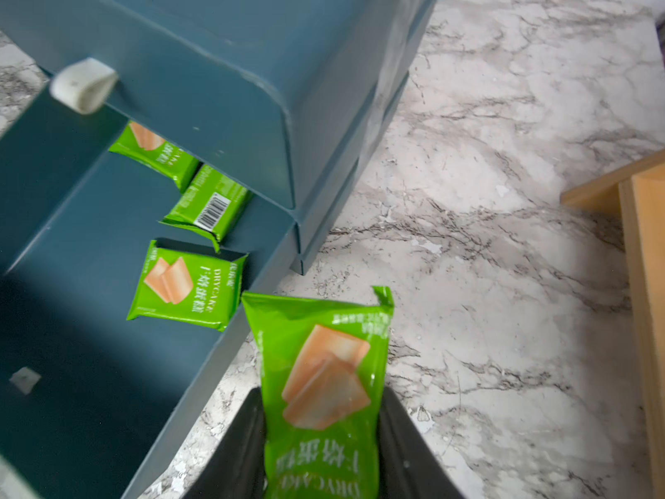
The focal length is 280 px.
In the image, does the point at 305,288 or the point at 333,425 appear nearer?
the point at 333,425

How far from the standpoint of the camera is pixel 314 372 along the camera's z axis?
8.4 centimetres

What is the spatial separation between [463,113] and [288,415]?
1.240 feet

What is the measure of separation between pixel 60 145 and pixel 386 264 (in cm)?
28.1

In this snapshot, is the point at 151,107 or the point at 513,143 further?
the point at 513,143

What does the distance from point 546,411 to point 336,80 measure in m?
0.321

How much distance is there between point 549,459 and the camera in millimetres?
257

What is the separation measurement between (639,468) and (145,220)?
0.456 metres

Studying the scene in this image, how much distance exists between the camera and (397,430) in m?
0.077

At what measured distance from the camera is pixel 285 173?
102 mm

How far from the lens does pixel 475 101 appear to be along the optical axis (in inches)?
14.11

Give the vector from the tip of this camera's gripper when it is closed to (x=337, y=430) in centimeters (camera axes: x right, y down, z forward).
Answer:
(0.7, -0.1, -1.3)

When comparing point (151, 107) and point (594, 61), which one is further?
point (594, 61)

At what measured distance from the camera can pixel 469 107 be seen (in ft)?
1.167

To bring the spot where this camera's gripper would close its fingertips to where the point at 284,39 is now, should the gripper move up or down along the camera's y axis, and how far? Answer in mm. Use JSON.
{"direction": "up", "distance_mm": 101}

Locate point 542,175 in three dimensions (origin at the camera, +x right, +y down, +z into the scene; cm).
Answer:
(23.8, -7.9, 33.6)

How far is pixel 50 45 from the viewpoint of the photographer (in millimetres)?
116

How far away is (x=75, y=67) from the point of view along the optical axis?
10.2cm

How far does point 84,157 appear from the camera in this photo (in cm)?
19.9

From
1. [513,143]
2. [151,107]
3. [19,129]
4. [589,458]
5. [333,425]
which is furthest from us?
[513,143]

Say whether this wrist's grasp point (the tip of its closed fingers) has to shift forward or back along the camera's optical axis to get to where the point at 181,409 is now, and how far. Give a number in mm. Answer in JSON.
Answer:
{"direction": "forward", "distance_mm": 35}

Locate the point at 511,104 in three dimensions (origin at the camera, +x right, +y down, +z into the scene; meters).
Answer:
(0.221, -0.167, 0.361)

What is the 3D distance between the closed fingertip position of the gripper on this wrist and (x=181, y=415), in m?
0.087

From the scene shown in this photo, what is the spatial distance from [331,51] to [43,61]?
0.555 ft

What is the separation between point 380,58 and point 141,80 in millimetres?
103

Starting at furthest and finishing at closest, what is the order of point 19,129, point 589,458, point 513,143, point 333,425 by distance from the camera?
1. point 513,143
2. point 589,458
3. point 19,129
4. point 333,425

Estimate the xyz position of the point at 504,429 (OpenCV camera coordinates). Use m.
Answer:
(0.152, 0.149, 0.260)
